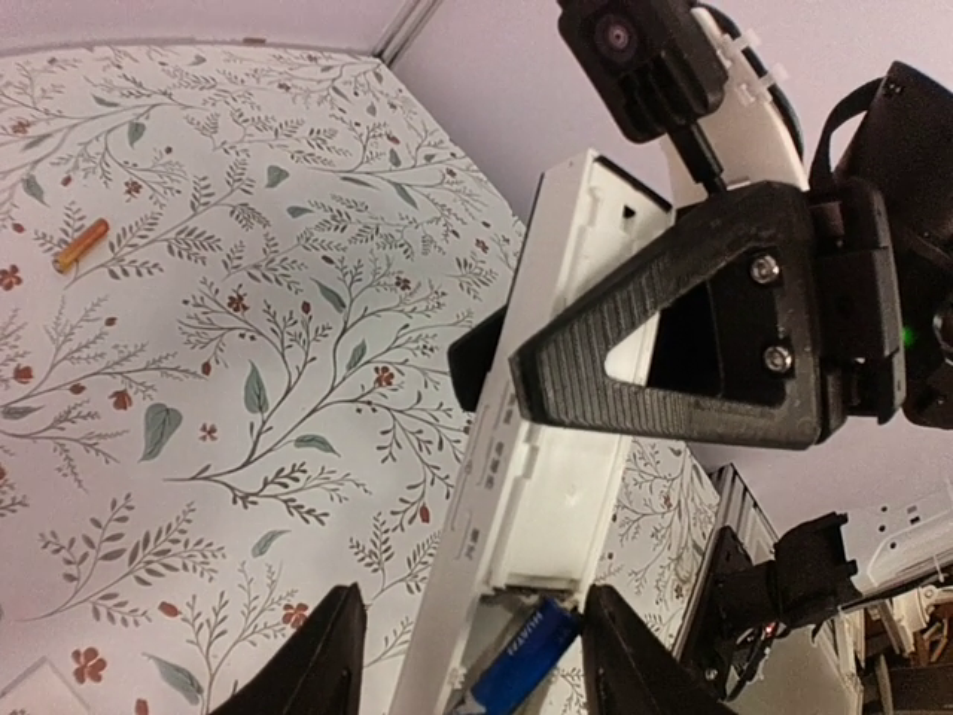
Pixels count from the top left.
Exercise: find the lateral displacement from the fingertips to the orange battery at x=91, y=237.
22 centimetres left
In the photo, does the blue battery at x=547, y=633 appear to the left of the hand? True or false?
False
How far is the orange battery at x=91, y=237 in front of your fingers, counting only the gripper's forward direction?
Approx. 17 centimetres
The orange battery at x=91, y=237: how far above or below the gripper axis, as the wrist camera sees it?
5 centimetres up
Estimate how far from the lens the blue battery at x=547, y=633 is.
Approx. 8 centimetres
